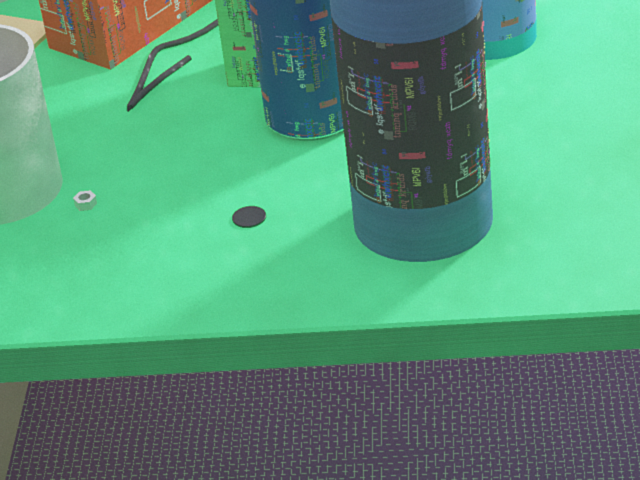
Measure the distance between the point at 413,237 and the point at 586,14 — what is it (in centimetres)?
31.4

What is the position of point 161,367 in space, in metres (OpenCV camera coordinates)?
(-0.095, 0.077, 1.112)

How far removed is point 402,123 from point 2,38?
29.9 centimetres

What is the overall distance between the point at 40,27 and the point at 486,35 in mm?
347

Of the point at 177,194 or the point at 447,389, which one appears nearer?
the point at 177,194

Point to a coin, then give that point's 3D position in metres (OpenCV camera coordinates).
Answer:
[249, 216], at (-0.045, -0.015, 1.186)

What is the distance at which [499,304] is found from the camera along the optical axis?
109.3 cm

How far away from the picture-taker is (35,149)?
1.196m

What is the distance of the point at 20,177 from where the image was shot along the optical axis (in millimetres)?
1196

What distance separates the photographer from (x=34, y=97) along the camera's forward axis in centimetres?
118.4

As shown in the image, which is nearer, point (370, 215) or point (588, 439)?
point (370, 215)

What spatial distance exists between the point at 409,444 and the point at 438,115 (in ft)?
3.167

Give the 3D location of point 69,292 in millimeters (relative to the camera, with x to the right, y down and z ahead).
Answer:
(-155, 32, 1143)

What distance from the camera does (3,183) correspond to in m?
1.192

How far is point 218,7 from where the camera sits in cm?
128.1

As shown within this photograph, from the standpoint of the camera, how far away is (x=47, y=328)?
1116 mm

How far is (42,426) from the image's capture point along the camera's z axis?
6.803ft

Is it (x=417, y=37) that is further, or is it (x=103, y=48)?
(x=103, y=48)
